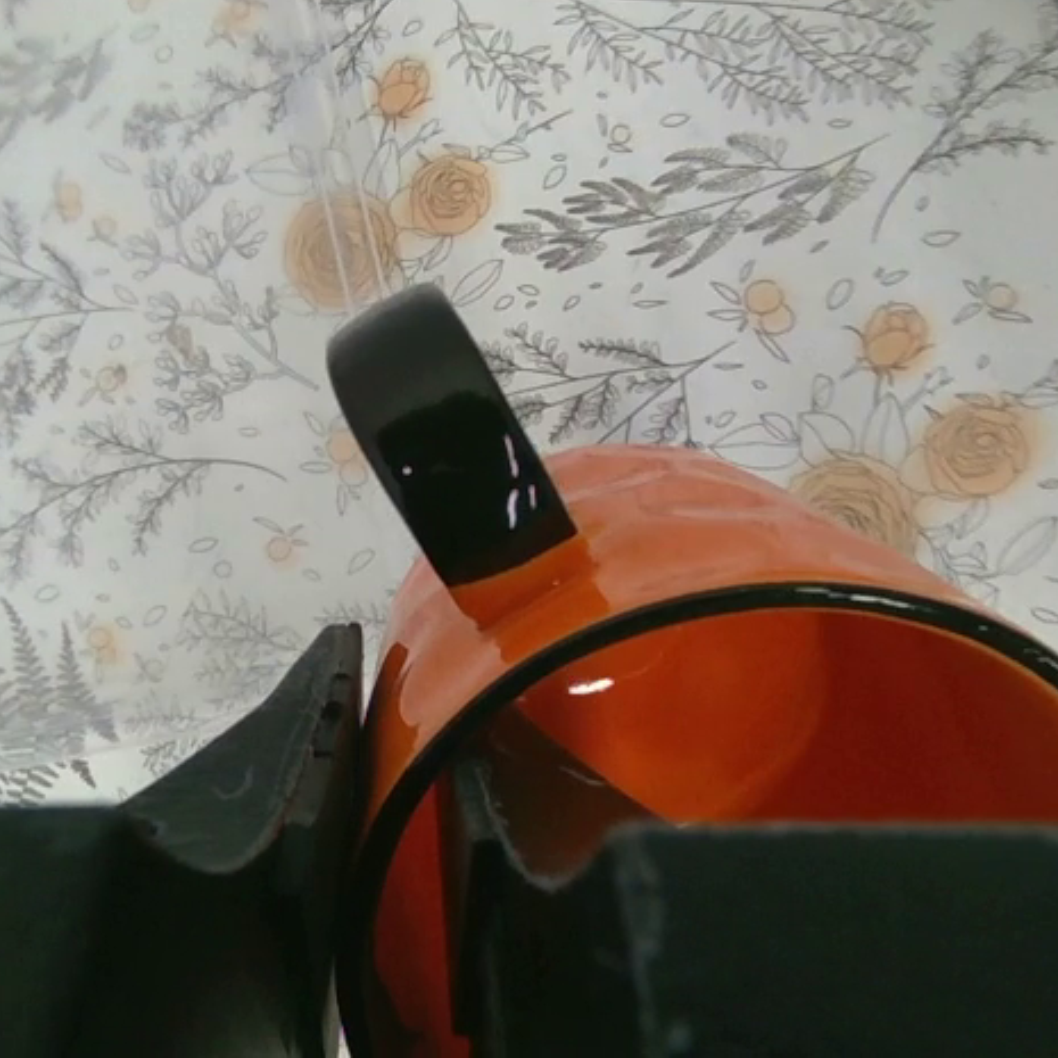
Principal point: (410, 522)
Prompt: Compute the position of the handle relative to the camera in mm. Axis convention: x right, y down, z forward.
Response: 2, -10, 94

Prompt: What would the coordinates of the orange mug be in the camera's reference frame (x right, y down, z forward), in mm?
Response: 50, 24, 175

